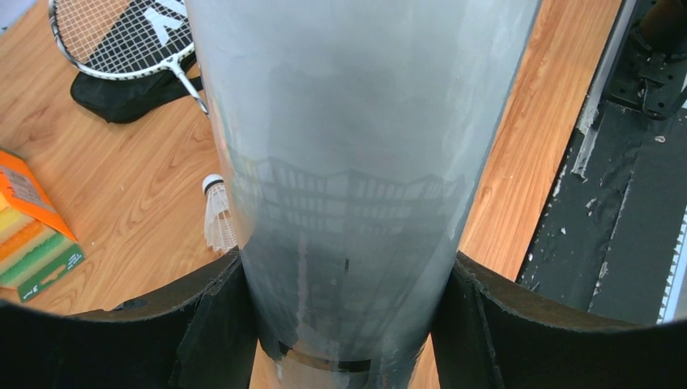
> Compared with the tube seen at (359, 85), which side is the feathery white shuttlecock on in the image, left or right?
Left.
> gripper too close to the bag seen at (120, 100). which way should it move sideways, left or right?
Right.
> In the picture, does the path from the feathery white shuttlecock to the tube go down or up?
Up.
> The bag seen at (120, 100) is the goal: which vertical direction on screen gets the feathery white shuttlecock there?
Up.
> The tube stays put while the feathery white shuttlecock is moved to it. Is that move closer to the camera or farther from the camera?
Closer.
